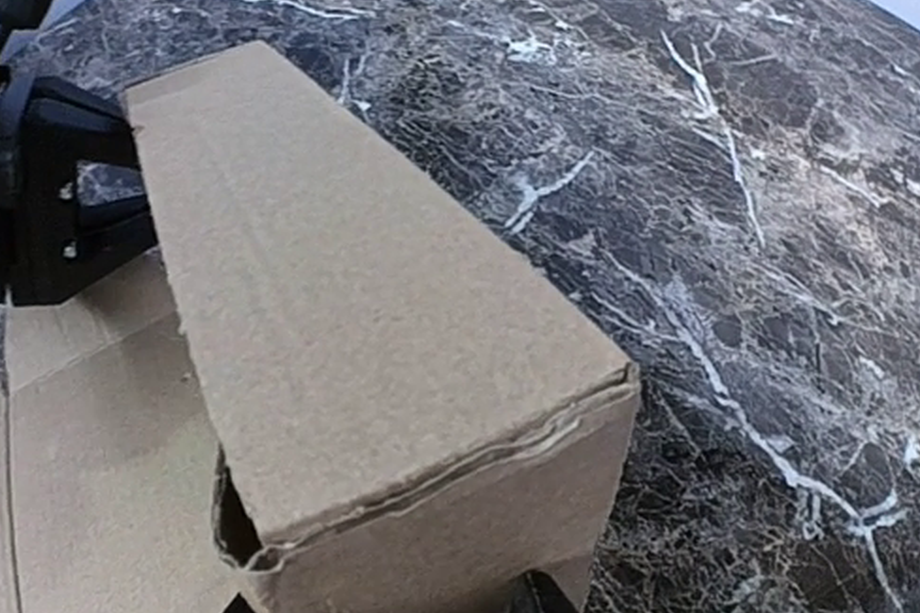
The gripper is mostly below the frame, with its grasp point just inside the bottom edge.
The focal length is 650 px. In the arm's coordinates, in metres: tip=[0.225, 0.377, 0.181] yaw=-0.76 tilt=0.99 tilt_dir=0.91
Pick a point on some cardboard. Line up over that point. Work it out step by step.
Cardboard: pixel (423, 415)
Spot straight below the gripper: (401, 603)
Error right in the image: about 0.008 m
Error up in the image: about 0.021 m
Image right, in the arm's axes = (cos(yaw), sin(yaw)) = (cos(-0.76), sin(-0.76)) = (0.725, -0.689)
Image up, in the arm's axes = (-sin(yaw), cos(yaw)) = (0.689, 0.725)
Move = error right * image right + error up * image up = 0.008 * (0.725, -0.689) + 0.021 * (0.689, 0.725) = (0.020, 0.010) m
Target = tip + move = (0.225, 0.377) + (0.020, 0.010) = (0.245, 0.387) m
Distance to move = sqrt(0.020^2 + 0.010^2) = 0.022 m
Lined up before moving (within 0.02 m)? 0.022 >= 0.02, so no
